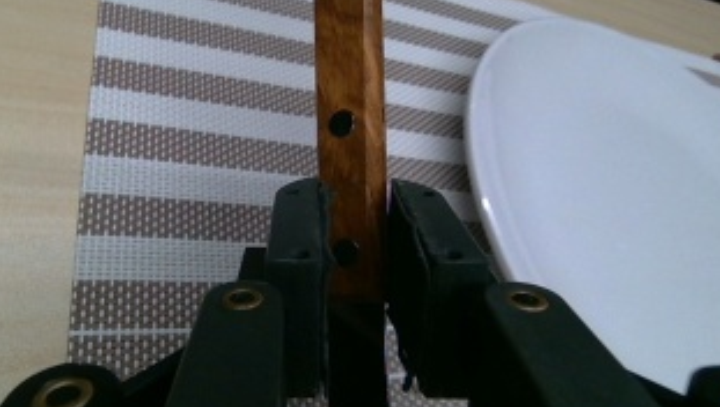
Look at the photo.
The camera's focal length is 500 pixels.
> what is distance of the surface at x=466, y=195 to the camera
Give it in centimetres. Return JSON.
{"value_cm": 18}
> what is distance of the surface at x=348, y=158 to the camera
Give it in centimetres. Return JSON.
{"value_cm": 10}
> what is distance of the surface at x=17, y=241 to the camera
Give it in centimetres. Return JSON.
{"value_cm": 11}
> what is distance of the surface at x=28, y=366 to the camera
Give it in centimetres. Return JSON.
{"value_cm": 10}
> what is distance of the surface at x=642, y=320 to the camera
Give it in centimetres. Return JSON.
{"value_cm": 18}
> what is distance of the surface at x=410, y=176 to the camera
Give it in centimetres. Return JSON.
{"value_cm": 17}
